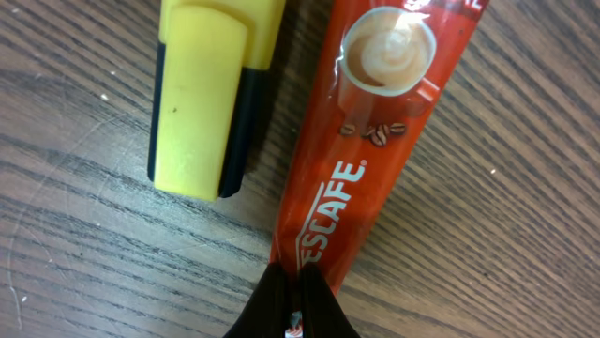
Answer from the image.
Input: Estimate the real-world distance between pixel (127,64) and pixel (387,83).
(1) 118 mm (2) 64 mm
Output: 2
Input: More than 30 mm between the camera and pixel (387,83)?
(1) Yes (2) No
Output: 1
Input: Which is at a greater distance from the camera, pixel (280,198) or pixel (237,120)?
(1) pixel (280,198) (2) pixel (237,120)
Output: 1
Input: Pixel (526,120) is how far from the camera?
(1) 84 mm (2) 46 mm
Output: 1
